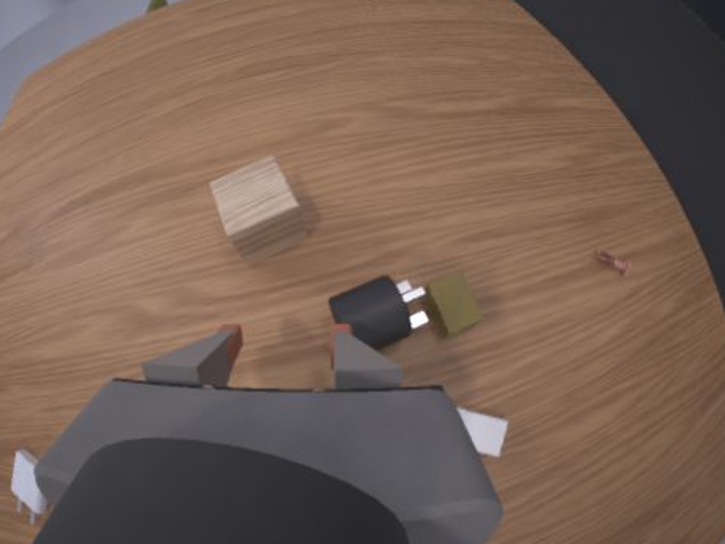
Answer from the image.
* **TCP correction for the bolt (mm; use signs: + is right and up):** (244, 21)
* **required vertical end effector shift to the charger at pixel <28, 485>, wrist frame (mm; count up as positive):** -135
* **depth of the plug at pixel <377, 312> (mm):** 179
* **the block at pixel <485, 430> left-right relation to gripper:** right
